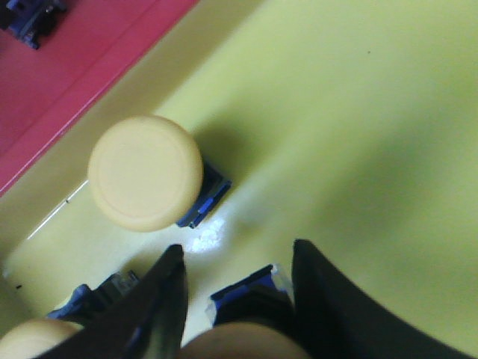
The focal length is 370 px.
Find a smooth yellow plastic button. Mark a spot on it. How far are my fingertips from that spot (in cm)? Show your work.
Where the fingertips would meet: pixel (246, 271), depth ≈ 11.7 cm
Smooth yellow plastic button: pixel (145, 168), depth ≈ 12.1 cm
Ahead = object depth - fingertip depth = 12.1 - 11.7 = 0.4 cm
Right of the fingertips ≈ -3.3 cm
Down from the fingertips ≈ -3.3 cm
Straight-line distance = √(ahead² + right² + down²) = √(0.4² + (-3.3)² + (-3.3)²) = 4.7 cm
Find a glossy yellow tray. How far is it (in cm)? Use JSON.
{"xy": [334, 108], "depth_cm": 19.4}
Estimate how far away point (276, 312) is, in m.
0.13
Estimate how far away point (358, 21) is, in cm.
19.7
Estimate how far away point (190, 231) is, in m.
0.20
